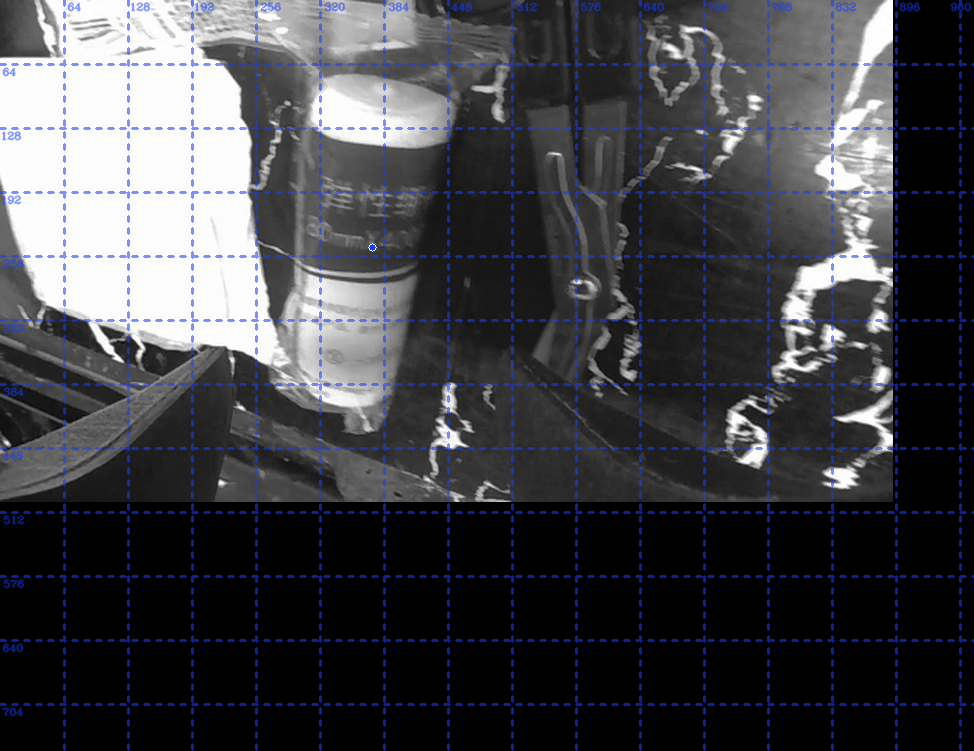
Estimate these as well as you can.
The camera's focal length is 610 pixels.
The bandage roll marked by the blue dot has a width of 2.9 cm.
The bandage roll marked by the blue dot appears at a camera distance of 13.6 cm.
